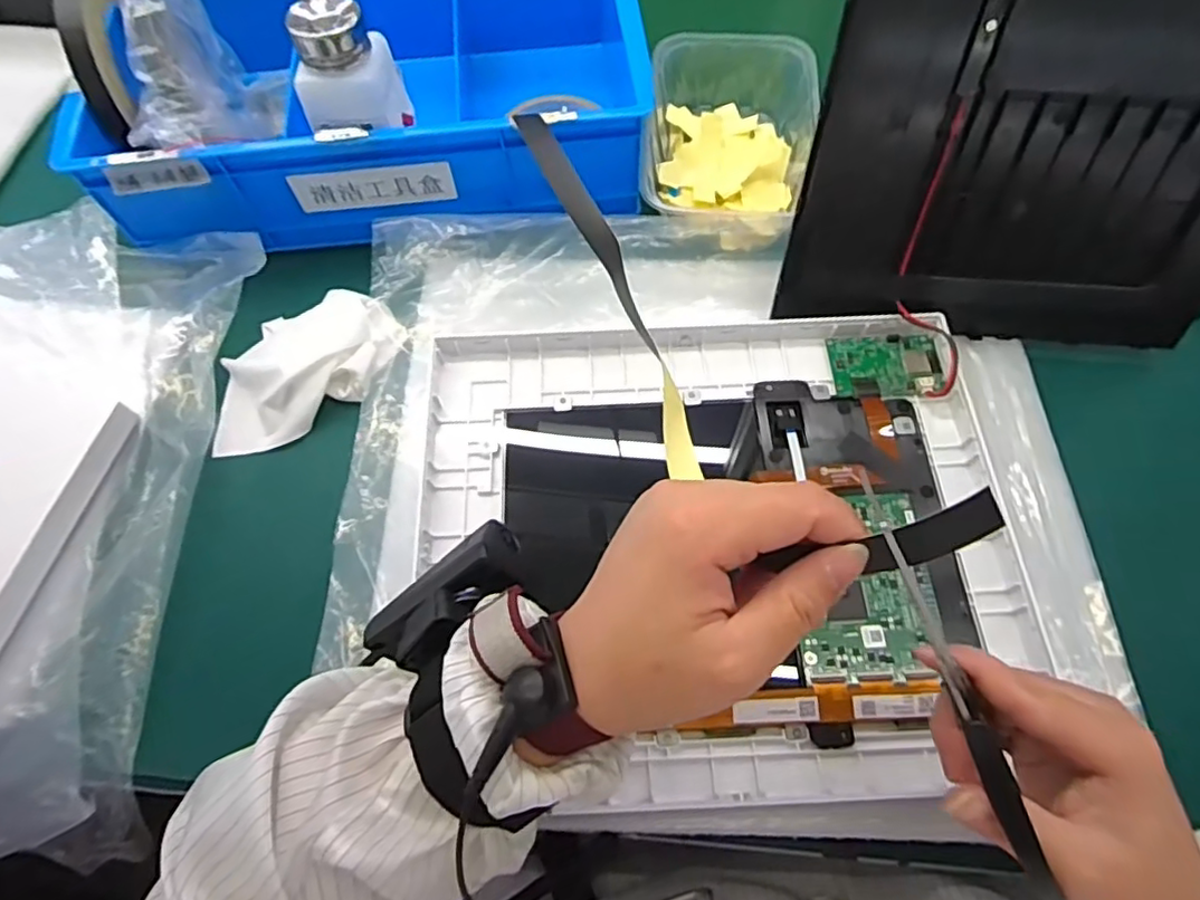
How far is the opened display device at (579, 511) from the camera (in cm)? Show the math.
Edge pixels: (415, 523), (1029, 523)
True size ≈ 32.4 cm
Apparent size = 1029 − 415 = 614 px
Focal length ≈ 680 px
Depth = focal length × true size / apparent size = 680 × 32.4 / 614 = 35.9 cm
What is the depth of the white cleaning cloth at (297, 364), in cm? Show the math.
Edge pixels: (211, 452), (407, 332)
True size ≈ 14.2 cm
Apparent size = √((407 − 211)² + (452 − 332)²) = 230 px
Depth = focal length × true size / apparent size = 680 × 14.2 / 230 = 42.0 cm
